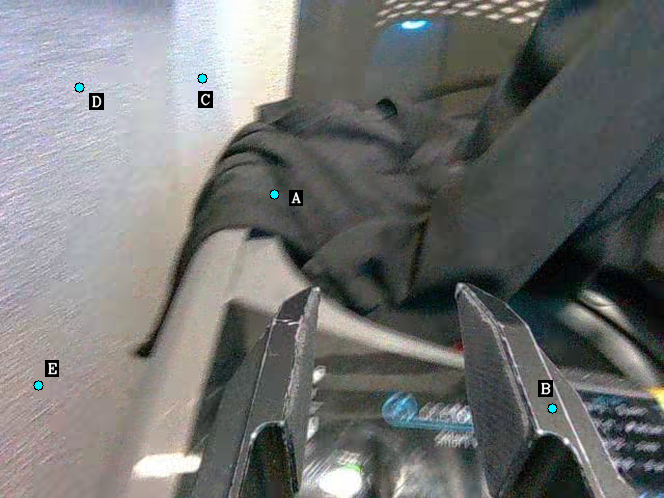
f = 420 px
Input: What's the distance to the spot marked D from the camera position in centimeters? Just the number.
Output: 26.4
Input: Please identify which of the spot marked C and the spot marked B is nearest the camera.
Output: spot marked B
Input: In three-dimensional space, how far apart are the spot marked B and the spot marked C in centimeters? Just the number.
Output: 51.8
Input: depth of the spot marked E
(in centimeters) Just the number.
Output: 26.6
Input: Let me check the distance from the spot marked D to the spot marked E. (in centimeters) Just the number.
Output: 19.0
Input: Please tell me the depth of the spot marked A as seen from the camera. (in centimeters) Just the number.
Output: 28.3
